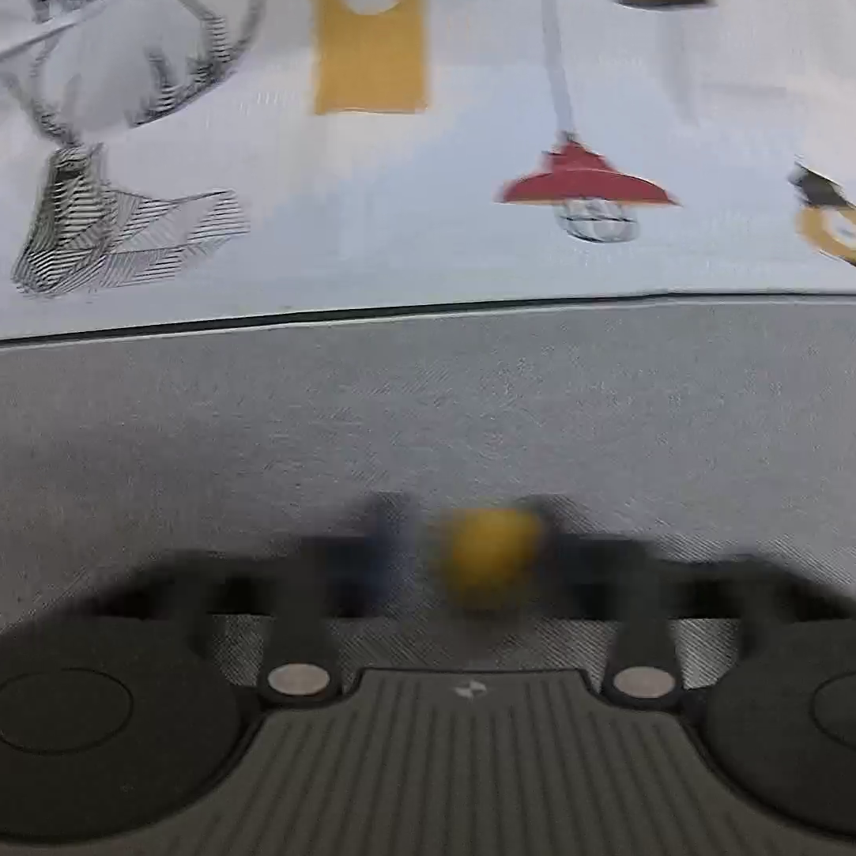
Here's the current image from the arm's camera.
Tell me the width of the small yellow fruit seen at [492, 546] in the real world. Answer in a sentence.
That'd be about 2.5 cm.

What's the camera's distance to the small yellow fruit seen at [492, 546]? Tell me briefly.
Roughly 15.9 cm.

